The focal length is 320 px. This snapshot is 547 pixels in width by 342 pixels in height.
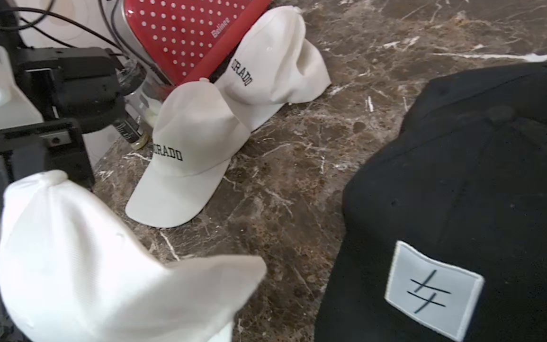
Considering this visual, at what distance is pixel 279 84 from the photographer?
463 mm

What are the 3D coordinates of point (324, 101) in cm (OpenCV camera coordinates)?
(6.9, -8.7, 45.5)

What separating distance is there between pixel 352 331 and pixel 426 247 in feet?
0.325

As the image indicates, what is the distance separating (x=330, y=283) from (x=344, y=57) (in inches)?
12.69

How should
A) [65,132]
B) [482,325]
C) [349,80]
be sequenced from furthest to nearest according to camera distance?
[349,80] > [65,132] > [482,325]

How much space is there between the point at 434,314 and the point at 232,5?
579mm

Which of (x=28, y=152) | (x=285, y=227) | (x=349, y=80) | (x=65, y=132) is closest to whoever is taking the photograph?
(x=28, y=152)

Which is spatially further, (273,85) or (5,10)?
(273,85)

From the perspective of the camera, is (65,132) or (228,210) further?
(228,210)

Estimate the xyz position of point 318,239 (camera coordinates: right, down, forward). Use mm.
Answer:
(47, 69, 337)

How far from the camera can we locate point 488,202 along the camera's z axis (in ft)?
0.585

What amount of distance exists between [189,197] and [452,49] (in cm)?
37.5

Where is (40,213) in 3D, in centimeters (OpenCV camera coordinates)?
(-12.1, 2.1, 15.5)

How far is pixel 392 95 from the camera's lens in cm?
41.0

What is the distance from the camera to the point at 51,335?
136 millimetres

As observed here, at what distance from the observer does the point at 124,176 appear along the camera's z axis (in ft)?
1.888

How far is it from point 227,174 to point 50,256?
1.049 feet

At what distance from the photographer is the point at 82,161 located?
26.9cm

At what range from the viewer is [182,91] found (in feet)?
1.599

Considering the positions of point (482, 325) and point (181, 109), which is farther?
point (181, 109)

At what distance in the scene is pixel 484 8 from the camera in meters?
0.426

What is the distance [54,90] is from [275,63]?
0.926 feet

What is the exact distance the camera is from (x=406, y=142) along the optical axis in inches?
9.00
